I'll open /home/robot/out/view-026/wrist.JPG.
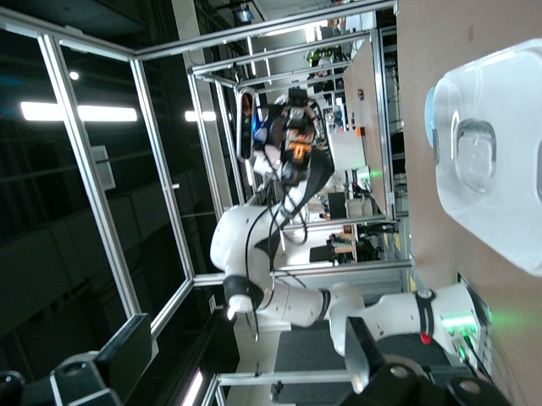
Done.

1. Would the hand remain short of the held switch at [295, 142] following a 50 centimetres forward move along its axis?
no
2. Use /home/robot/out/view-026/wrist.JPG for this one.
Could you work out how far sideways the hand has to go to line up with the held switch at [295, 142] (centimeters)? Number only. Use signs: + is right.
5.1
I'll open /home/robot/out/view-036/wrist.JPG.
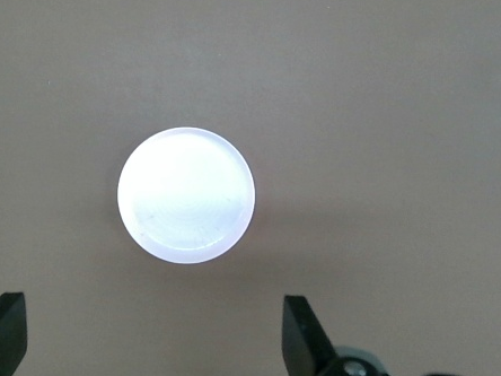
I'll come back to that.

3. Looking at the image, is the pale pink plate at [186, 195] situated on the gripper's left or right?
right
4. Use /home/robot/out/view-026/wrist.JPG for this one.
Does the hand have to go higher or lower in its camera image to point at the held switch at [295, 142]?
up
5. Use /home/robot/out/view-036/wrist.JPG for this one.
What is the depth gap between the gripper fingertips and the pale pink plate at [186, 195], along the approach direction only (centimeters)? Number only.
43.3
